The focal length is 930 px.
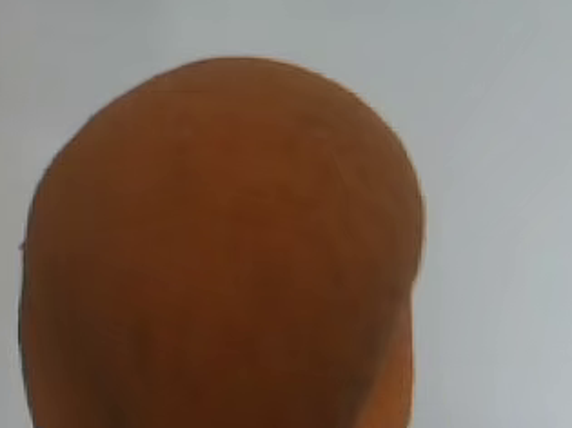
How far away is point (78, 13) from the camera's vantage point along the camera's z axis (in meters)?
0.276

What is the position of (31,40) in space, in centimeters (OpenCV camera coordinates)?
(-7.8, -5.3, 27.7)

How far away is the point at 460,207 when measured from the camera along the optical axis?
28.9 cm

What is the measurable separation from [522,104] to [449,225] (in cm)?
4.3

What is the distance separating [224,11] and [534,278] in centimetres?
12.8

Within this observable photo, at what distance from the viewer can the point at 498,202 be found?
0.289 meters

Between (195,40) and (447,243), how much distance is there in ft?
0.332

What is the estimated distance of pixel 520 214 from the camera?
0.291 metres

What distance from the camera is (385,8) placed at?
276 mm

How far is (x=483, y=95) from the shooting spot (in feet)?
0.920

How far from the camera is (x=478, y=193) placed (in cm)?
28.8

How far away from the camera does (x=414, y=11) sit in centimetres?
27.6

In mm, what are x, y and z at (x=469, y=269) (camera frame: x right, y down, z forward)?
(58, 18, 297)

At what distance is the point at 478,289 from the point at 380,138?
0.059 m

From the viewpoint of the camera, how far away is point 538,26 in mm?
277

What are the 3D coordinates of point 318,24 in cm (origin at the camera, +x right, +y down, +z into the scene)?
(1.0, -5.7, 27.7)

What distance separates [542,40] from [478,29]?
0.062 ft

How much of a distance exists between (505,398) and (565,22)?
0.123 metres
